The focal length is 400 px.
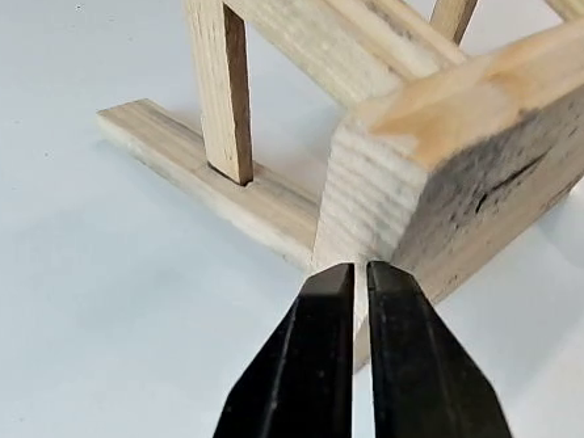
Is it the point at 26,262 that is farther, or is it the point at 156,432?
the point at 26,262

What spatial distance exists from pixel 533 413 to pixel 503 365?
0.023 m

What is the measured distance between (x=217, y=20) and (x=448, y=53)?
0.284 feet

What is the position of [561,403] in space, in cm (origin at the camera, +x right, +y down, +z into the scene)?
(11.7, 8.1, 15.5)

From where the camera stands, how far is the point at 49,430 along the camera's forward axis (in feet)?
0.517

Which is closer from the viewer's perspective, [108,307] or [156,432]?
[156,432]

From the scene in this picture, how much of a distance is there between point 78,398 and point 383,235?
0.471 feet

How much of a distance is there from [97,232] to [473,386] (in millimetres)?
211

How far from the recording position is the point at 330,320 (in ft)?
0.230

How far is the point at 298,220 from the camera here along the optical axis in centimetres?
21.2

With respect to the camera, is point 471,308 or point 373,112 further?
point 471,308

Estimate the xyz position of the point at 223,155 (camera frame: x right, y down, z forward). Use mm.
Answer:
(-34, -33, 218)

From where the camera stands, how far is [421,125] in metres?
0.083

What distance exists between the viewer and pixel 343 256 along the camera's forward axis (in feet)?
0.359

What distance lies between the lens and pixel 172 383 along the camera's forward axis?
0.168m

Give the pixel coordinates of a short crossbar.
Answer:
[222, 85]

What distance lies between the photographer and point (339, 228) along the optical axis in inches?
4.11

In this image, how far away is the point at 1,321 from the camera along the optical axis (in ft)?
0.622
